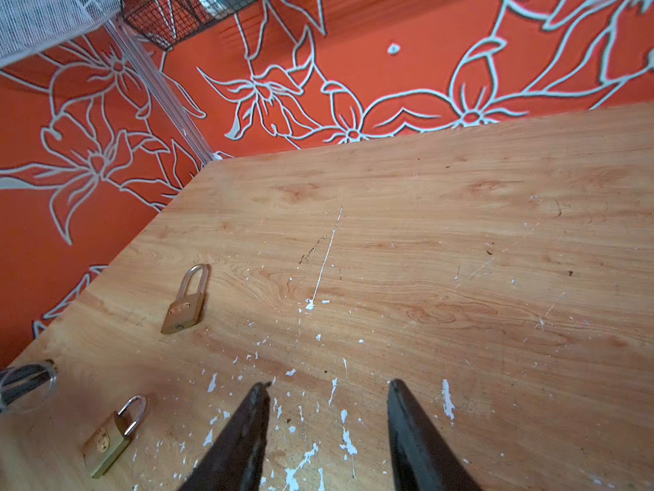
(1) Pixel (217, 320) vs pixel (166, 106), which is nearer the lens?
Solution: pixel (217, 320)
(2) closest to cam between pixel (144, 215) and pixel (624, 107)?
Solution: pixel (624, 107)
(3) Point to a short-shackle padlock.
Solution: (113, 438)
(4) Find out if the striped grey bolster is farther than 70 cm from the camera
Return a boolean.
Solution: not visible
